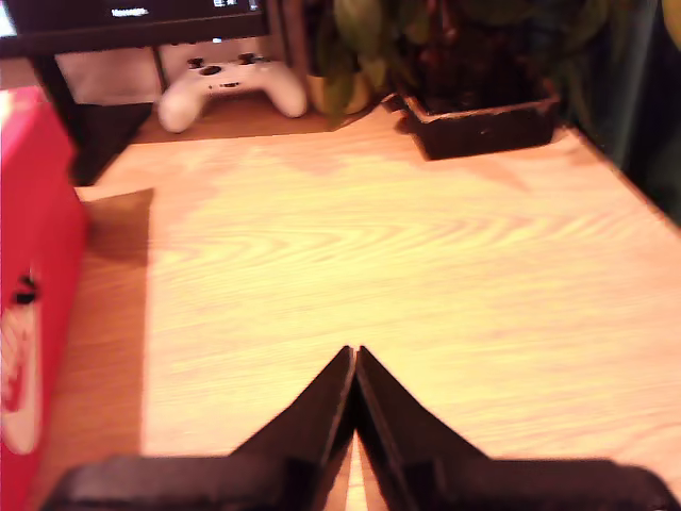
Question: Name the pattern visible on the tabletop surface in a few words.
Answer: Wavy wood grain

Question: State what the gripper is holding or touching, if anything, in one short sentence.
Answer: The gripper isn't holding anything.

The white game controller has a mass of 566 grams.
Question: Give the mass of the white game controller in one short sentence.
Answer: The white game controller has a mass of 566 grams.

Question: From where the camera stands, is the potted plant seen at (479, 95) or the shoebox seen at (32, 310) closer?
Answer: Comparing the potted plant seen at (479, 95) with the shoebox seen at (32, 310), the nearer to the camera is the shoebox.

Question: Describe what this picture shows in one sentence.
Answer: A wooden tabletop with a white game controller, a monitor, a red box and leafy plants around its edges, seen from above a dark gripper.

